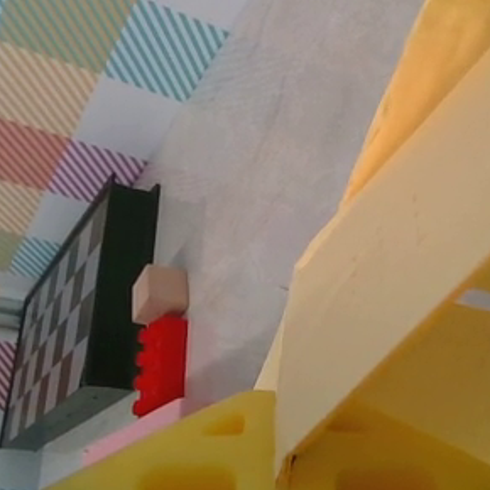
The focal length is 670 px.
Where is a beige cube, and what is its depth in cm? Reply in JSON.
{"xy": [159, 293], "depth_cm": 45.0}
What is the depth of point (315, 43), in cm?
38.9
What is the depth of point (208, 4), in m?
0.508
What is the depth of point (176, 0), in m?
0.504
